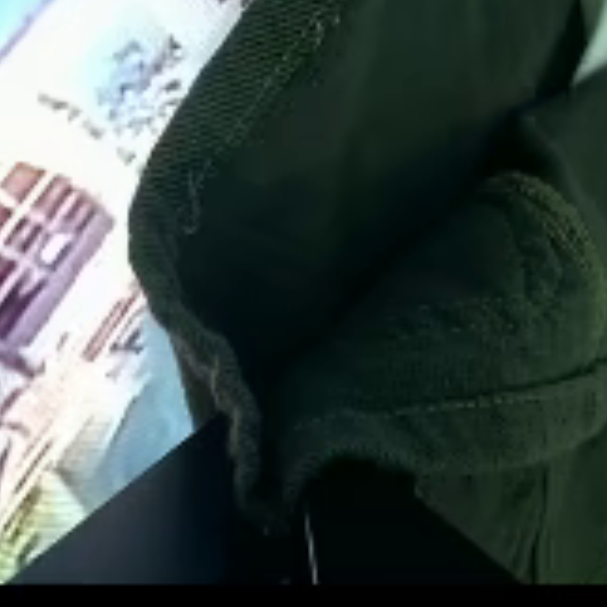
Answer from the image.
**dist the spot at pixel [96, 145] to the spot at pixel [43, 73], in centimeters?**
1.7 cm or so.

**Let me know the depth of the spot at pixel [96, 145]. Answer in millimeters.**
Somewhere near 164 mm.

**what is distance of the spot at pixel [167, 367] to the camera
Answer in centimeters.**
Estimated at 18.6 cm.

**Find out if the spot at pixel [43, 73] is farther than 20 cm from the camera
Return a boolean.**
False

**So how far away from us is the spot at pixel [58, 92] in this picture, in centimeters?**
Roughly 15.6 cm.

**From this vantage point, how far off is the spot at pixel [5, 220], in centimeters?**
The depth is 15.3 cm.

